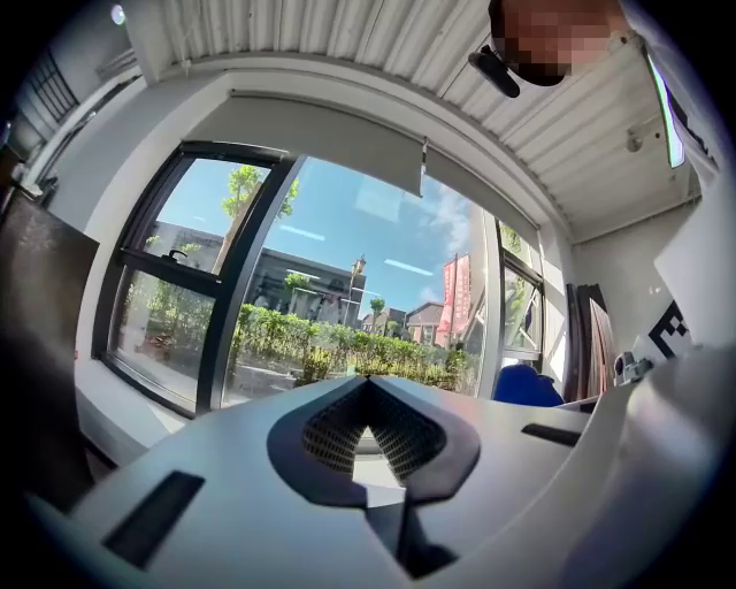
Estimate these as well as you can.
Given the spot at pixel (451, 241) and the spot at pixel (378, 342), the farther one from the lens is the spot at pixel (451, 241).
Between the spot at pixel (492, 326) and the spot at pixel (330, 257), the nearer to the camera turns out to be the spot at pixel (330, 257).
The camera sees the spot at pixel (320, 310) at a depth of 0.918 m.
The spot at pixel (408, 157) has a depth from the camera of 1.046 m.
Measured point to point, the spot at pixel (320, 310) and the spot at pixel (451, 241) are 1.192 m apart.
